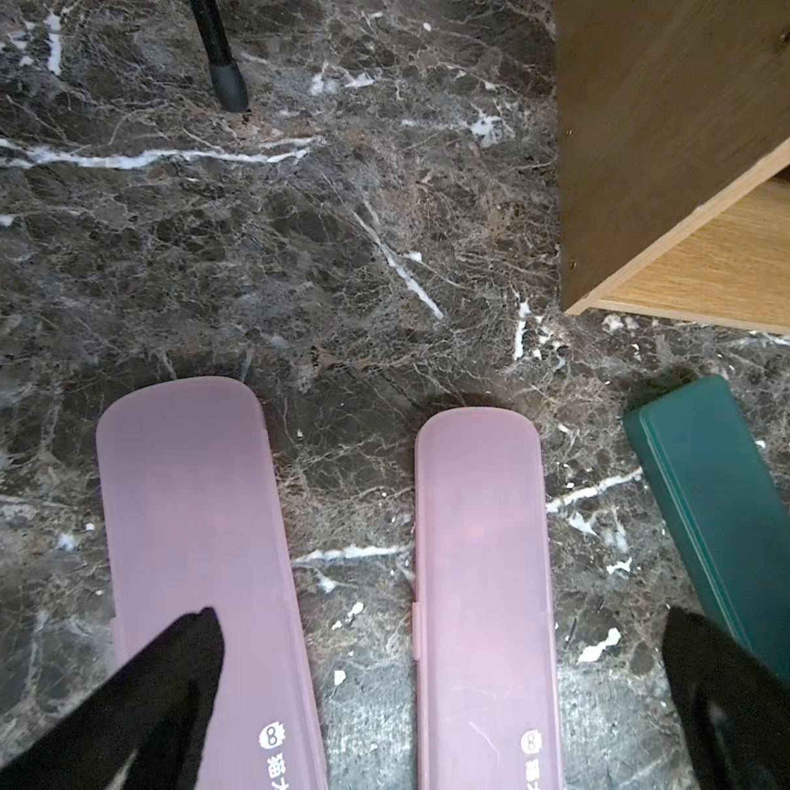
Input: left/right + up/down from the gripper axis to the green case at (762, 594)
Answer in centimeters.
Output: Right 18.3 centimeters, down 13.3 centimeters
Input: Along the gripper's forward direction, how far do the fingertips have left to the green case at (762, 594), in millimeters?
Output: 117 millimeters
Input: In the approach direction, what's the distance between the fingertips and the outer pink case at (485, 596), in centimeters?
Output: 10.1 centimeters
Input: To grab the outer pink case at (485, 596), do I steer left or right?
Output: Right
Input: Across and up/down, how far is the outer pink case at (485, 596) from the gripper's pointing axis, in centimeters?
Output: Right 1.9 centimeters, down 11.4 centimeters
